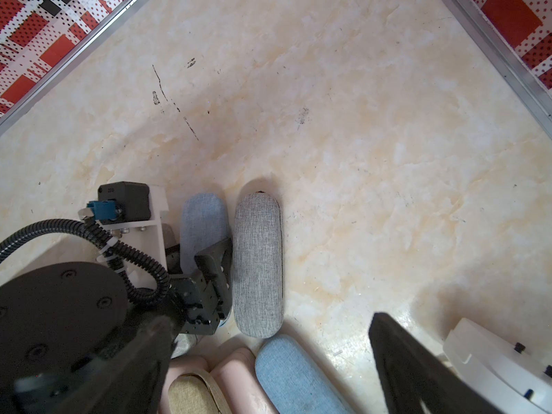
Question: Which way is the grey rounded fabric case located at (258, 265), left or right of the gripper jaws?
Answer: Left.

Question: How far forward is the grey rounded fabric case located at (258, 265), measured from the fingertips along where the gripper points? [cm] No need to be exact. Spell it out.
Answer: Sixteen centimetres.

